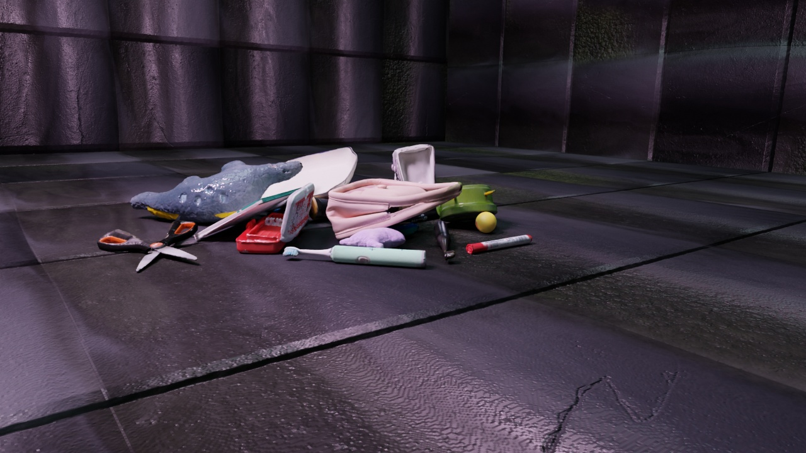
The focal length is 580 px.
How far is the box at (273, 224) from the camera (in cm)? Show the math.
Edges: (236, 248), (313, 197)
True size ≈ 16.1 cm
Size in pixels = √((313 - 236)² + (248 - 197)²) = 92 px
Depth = focal length · true size / size in pixels = 580 · 16.1 / 92 = 101.5 cm
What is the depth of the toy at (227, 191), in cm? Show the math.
Edges: (131, 204), (302, 165)
True size ≈ 35.5 cm
Size in pixels = √((302 - 131)² + (204 - 165)²) = 175 px
Depth = focal length · true size / size in pixels = 580 · 35.5 / 175 = 117.7 cm
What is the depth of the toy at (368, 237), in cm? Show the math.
Edges: (339, 241), (405, 240)
True size ≈ 10.8 cm
Size in pixels = √((405 - 339)² + (241 - 240)²) = 66 px
Depth = focal length · true size / size in pixels = 580 · 10.8 / 66 = 94.9 cm
